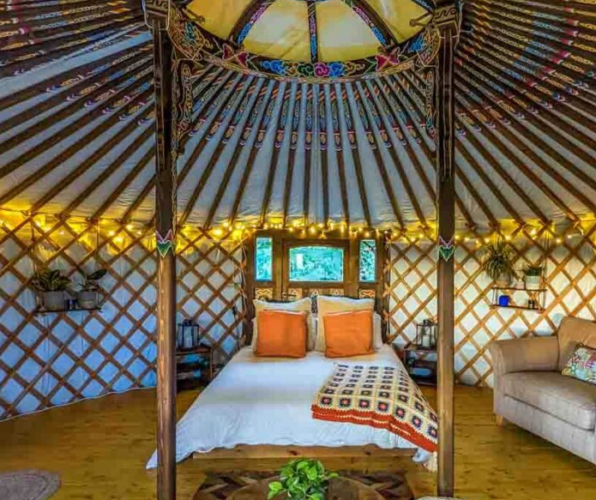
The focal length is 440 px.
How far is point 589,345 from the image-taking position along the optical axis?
3.71m

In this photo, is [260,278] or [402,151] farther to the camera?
[260,278]

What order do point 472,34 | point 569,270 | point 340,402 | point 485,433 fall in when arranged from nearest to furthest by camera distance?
point 472,34 → point 340,402 → point 485,433 → point 569,270

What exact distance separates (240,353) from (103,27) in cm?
279

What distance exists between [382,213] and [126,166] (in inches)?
94.5

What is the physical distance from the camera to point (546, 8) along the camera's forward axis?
1.79 meters

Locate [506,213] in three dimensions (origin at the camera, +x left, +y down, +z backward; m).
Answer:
(-2.02, -0.35, -4.32)

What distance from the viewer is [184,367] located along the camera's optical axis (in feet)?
15.3

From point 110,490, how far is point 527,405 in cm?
304

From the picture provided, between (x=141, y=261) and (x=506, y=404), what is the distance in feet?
12.4

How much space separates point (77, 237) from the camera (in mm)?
4392

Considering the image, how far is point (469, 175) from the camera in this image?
389cm

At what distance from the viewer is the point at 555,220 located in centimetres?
421

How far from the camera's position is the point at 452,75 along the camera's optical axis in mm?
2300

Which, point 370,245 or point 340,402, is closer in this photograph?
point 340,402

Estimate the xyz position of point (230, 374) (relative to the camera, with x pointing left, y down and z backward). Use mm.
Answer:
(511, 945, -3305)

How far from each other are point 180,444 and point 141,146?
212 centimetres

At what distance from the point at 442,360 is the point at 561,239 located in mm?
2838

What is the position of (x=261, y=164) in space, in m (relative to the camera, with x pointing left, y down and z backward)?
(0.32, -0.74, -3.93)

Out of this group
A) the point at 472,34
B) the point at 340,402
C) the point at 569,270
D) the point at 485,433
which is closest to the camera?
the point at 472,34

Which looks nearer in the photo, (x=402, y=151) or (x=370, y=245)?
(x=402, y=151)

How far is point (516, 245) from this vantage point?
4707 mm

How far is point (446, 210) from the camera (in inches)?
96.2
